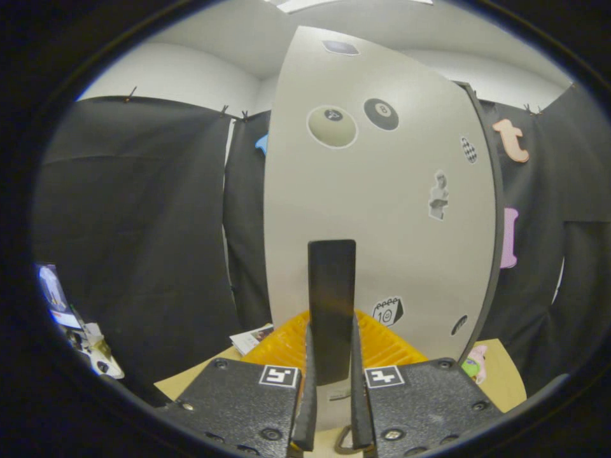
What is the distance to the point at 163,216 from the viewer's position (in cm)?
86.3

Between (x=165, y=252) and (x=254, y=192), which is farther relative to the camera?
(x=254, y=192)

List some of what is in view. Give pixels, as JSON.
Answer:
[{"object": "yellow ribbed tray", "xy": [387, 346]}, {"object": "wooden worktop", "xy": [501, 375]}]

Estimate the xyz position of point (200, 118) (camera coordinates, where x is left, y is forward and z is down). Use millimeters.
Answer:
(653, 964, -755)

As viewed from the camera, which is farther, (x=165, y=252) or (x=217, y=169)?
(x=217, y=169)

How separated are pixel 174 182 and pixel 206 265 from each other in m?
0.522

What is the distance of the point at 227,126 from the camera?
3.614 ft

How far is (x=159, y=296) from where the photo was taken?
79.8 cm

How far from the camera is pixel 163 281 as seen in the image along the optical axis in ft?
2.716

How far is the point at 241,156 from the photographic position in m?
1.102

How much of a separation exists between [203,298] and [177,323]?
23.1 cm

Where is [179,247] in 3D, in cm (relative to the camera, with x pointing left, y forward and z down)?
(64.1, 91.6, 9.5)

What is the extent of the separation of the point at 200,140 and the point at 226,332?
49.37 inches

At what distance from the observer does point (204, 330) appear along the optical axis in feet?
3.011

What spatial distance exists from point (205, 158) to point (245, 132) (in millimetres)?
299

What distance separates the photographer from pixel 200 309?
936 mm

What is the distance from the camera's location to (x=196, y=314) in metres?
0.913

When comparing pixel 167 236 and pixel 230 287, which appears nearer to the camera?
pixel 167 236
